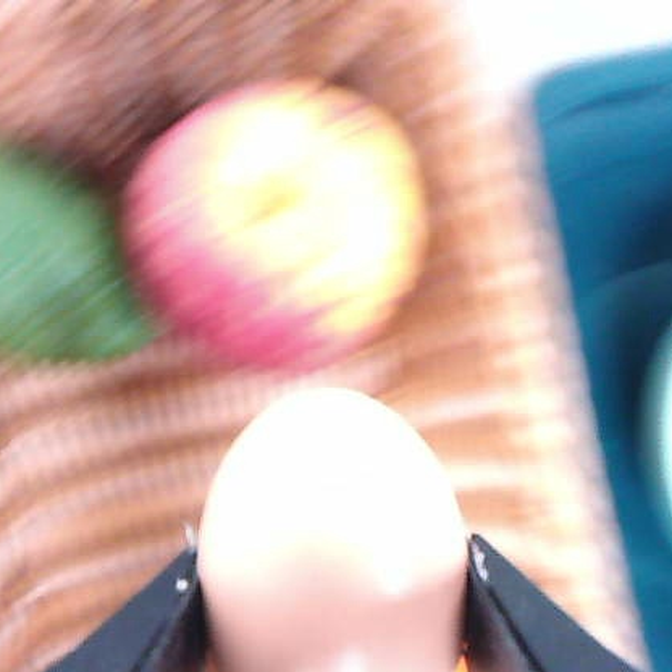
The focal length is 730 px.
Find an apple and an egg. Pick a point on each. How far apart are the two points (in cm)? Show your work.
Apple: pixel (277, 205), depth ≈ 17.5 cm
Egg: pixel (333, 545), depth ≈ 10.0 cm
Gap across the image ≈ 6.6 cm
Depth gap = 17.5 - 10.0 = 7.5 cm
Distance = sqrt(gap across the image^2 + depth gap^2) = sqrt(6.6^2 + 7.5^2) = 10.0 cm
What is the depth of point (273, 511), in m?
0.10
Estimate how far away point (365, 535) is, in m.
0.10
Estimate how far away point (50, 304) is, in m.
0.19
